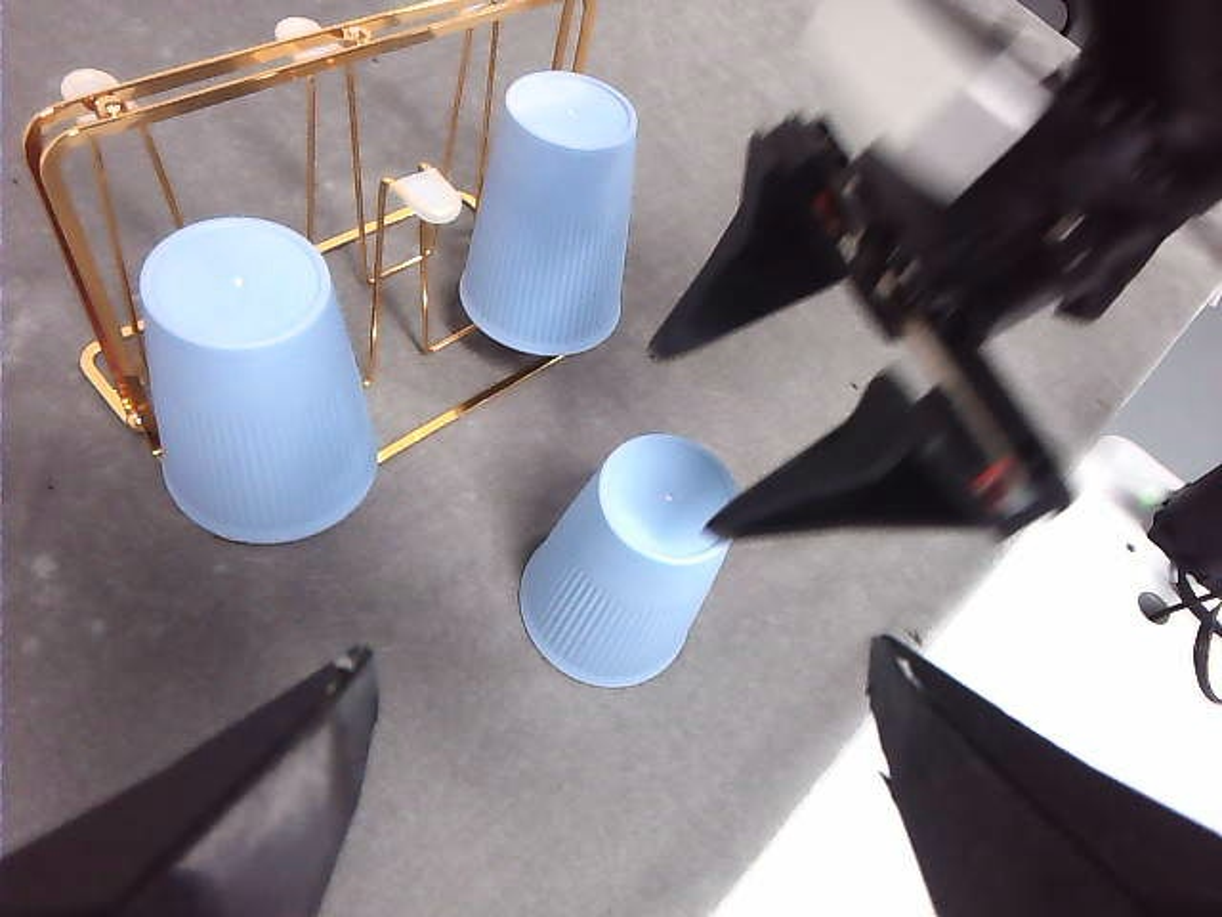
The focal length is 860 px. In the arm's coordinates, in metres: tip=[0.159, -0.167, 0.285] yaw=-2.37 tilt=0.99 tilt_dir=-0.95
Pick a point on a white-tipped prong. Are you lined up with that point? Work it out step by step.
White-tipped prong: pixel (426, 190)
Where the gripper would land if it went straight down: below the picture
Offset right in the picture ~ -0.053 m
Offset up in the picture ~ 0.223 m
Picture right, in the arm's axes = (cos(yaw), sin(yaw)) = (cos(-2.37), sin(-2.37)) = (-0.717, -0.697)
Picture up, in the arm's axes = (-sin(yaw), cos(yaw)) = (0.697, -0.717)
Move = offset right * picture right + offset up * picture up = -0.053 * (-0.717, -0.697) + 0.223 * (0.697, -0.717) = (0.193, -0.123) m
Target = tip + move = (0.159, -0.167) + (0.193, -0.123) = (0.352, -0.290) m
Length of the move = sqrt(0.193**2 + (-0.123)**2) = 0.229 m
Lined up (within 0.02 m)? 0.229 >= 0.02, so no
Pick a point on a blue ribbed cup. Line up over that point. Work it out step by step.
Blue ribbed cup: pixel (260, 409)
Where the gripper would land if it went straight down: below the picture
Offset right in the picture ~ -0.096 m
Offset up in the picture ~ 0.134 m
Picture right, in the arm's axes = (cos(yaw), sin(yaw)) = (cos(-2.37), sin(-2.37)) = (-0.717, -0.697)
Picture up, in the arm's axes = (-sin(yaw), cos(yaw)) = (0.697, -0.717)
Move = offset right * picture right + offset up * picture up = -0.096 * (-0.717, -0.697) + 0.134 * (0.697, -0.717) = (0.162, -0.029) m
Target = tip + move = (0.159, -0.167) + (0.162, -0.029) = (0.321, -0.196) m
Length of the move = sqrt(0.162**2 + (-0.029)**2) = 0.165 m
Lined up before the move (within 0.02 m)? 0.165 >= 0.02, so no
